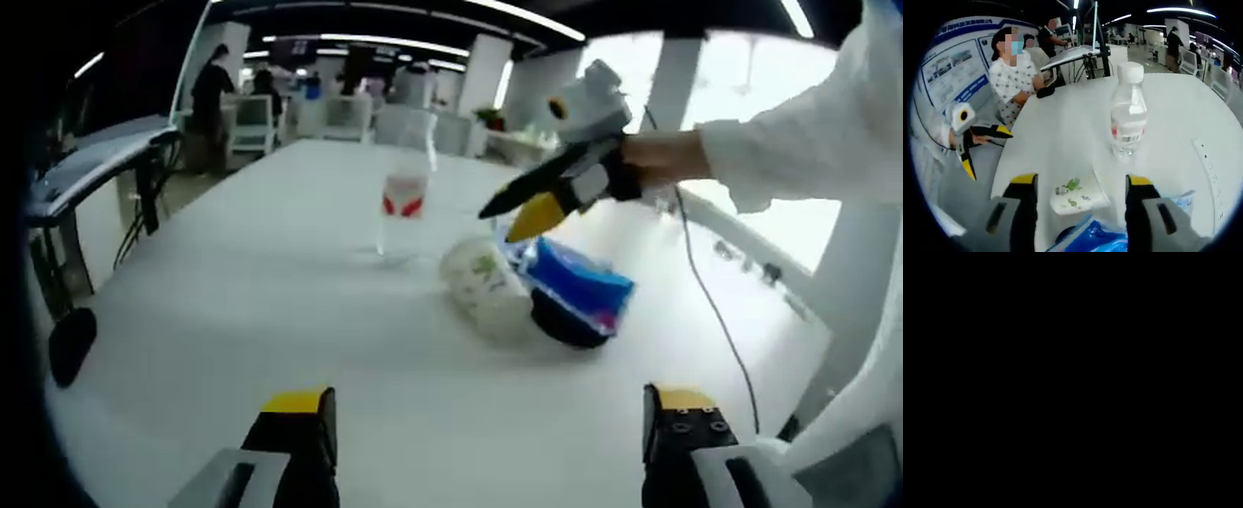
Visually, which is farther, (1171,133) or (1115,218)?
(1171,133)

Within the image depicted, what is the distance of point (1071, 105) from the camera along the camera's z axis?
384mm

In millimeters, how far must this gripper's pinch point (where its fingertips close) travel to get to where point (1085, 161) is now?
101

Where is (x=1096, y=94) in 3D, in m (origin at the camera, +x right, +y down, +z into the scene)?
(0.062, -0.124, 0.404)

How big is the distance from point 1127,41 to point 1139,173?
5.81m

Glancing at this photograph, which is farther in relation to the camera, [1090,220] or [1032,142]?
[1032,142]

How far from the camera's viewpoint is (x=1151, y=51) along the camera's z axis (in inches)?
110.39

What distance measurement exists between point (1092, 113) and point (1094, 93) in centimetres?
12.5

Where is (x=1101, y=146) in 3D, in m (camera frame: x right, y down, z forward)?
(0.049, 0.044, 0.244)

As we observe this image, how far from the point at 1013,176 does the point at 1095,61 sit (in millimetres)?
2465

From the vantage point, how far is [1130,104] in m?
0.12

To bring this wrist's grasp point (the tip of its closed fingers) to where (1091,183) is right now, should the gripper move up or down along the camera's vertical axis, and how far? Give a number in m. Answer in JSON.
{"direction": "down", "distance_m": 0.018}

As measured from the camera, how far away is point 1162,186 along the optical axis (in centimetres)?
14.2

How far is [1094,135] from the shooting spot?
0.888 ft

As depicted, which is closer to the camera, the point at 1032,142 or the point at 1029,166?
the point at 1029,166

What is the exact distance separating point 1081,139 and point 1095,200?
0.543 feet

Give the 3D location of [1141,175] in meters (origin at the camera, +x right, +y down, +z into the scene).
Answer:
(0.118, 0.093, 0.174)

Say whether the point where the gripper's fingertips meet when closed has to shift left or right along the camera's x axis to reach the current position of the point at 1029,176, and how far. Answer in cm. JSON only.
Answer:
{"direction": "left", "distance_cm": 6.1}

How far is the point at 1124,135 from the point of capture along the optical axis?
150 mm

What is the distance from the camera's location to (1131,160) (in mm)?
203

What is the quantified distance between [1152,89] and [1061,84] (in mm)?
1704

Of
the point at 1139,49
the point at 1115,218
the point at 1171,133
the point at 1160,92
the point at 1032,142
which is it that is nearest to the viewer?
the point at 1115,218

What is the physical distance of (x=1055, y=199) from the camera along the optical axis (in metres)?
0.13

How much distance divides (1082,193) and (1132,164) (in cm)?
12.5

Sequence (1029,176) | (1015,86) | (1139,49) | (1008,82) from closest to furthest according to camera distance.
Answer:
1. (1029,176)
2. (1008,82)
3. (1015,86)
4. (1139,49)

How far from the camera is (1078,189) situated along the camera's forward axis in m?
0.13

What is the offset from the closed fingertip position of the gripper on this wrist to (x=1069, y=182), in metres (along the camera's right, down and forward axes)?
(-0.026, 0.027, 0.021)
